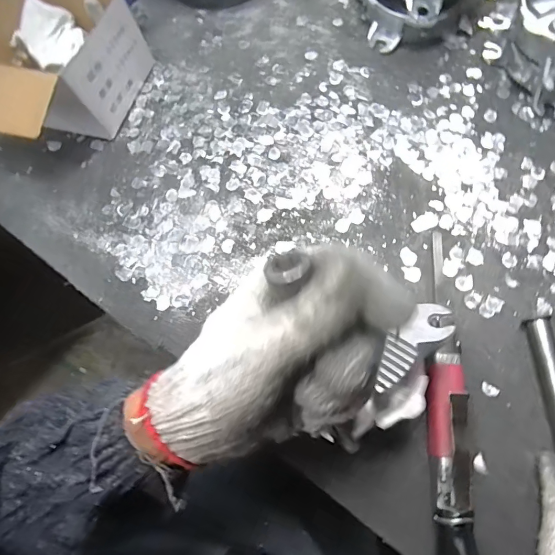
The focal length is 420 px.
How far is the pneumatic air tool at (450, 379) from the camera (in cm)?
35.6
